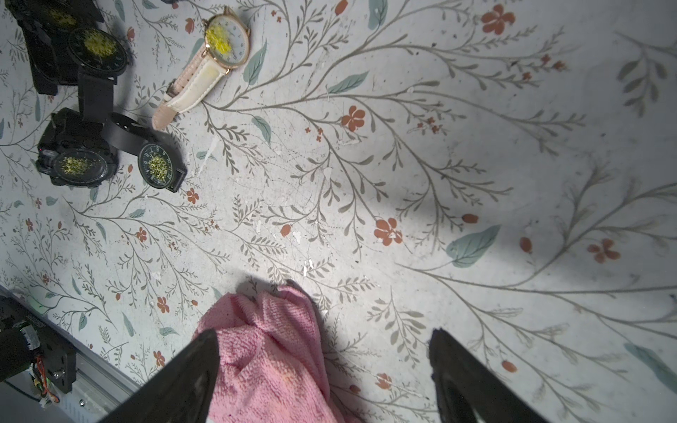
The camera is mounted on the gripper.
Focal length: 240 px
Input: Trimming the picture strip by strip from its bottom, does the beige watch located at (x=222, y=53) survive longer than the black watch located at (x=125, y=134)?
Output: yes
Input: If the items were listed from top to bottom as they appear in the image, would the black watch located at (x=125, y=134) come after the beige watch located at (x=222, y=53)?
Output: yes
